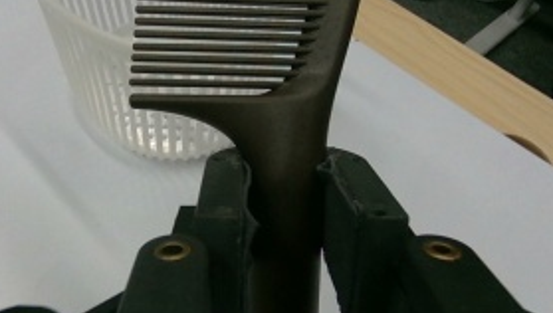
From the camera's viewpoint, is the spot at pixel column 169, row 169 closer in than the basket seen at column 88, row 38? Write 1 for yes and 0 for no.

0

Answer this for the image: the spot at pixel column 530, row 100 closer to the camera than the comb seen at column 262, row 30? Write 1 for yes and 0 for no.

0

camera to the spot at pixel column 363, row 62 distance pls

about 326mm

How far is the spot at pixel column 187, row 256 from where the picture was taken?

about 67mm

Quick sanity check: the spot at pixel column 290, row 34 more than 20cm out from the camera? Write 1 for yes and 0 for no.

0

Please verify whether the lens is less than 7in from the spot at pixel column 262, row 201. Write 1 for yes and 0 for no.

1

